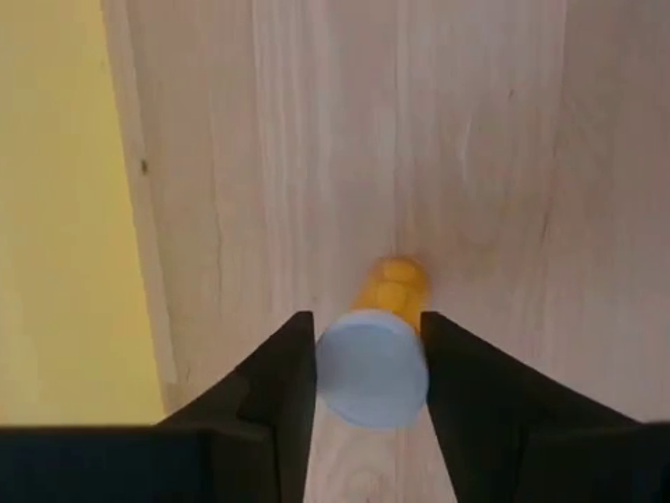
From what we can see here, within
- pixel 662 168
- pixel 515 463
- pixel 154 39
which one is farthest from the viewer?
pixel 154 39

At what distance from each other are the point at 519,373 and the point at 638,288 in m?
0.09

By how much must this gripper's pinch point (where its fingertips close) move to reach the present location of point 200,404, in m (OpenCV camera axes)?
(-0.028, 0.002, -0.045)

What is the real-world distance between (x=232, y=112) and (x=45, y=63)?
8.0 cm

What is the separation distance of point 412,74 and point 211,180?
0.08m

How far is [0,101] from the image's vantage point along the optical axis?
0.590 ft

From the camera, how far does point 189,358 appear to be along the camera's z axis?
0.19 metres

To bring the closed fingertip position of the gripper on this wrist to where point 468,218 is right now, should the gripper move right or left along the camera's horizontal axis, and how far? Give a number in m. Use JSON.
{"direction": "right", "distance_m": 0.034}

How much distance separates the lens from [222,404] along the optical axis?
6.4 cm

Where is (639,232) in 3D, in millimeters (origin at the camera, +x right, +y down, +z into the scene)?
(90, -6, 133)

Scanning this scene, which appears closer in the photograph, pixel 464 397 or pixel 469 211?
pixel 464 397

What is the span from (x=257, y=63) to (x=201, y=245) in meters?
0.07

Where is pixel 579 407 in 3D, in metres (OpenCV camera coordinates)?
(0.034, 0.021, 0.062)

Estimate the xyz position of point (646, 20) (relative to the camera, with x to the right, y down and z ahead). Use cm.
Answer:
(8.3, -6.2, 12.1)

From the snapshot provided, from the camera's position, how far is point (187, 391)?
0.627 ft

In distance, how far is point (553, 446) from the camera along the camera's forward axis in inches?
2.09

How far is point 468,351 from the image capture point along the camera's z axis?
3.25 inches

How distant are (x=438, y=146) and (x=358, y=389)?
8.1cm

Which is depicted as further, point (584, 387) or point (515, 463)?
point (584, 387)

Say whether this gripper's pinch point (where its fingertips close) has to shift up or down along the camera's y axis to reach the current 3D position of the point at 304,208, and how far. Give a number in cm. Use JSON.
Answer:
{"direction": "up", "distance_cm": 3.5}

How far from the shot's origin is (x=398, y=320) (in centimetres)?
9.6

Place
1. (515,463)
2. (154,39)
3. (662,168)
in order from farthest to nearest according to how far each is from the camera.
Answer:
(154,39) > (662,168) > (515,463)

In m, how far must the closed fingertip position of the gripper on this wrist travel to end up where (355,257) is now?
0.05

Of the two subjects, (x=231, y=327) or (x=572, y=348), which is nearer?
(x=572, y=348)

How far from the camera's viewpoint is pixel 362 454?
0.577 feet

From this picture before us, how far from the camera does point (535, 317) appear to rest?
0.481 feet

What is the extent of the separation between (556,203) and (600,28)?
49 millimetres
